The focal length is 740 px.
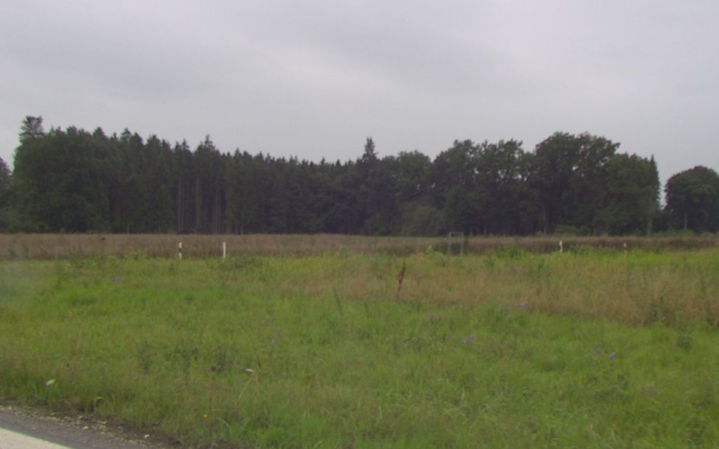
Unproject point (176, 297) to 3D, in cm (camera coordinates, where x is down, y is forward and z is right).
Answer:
(123, 1268, -314)

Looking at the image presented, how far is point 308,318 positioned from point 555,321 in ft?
11.3

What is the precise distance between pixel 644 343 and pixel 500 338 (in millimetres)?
1636

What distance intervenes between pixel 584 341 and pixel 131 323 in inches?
246

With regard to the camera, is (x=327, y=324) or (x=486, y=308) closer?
(x=327, y=324)

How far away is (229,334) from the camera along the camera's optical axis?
9.92 m

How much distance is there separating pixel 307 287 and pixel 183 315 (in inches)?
134

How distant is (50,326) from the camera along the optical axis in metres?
10.6

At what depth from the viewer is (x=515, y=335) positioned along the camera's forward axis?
27.7 feet

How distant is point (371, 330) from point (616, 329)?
3.11 meters

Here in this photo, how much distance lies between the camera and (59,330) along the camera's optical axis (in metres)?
10.4

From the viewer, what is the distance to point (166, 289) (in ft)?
49.3

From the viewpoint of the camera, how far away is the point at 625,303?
1151cm

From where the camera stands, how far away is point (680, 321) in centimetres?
1004

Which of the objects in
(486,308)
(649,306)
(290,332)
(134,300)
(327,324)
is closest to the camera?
(290,332)

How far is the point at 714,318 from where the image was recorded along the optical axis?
9.90 meters

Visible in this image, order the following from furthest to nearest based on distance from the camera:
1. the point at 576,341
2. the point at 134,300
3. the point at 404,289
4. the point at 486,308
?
the point at 404,289, the point at 134,300, the point at 486,308, the point at 576,341

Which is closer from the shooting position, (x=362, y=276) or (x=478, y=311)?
(x=478, y=311)

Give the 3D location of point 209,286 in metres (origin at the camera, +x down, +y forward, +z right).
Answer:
(1.19, 14.63, -2.98)

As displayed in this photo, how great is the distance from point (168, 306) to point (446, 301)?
4.61 meters

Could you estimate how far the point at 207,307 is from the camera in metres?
12.2

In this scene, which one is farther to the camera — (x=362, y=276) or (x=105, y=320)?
(x=362, y=276)

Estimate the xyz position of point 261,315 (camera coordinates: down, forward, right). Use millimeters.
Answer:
(1322, 11128, -1468)
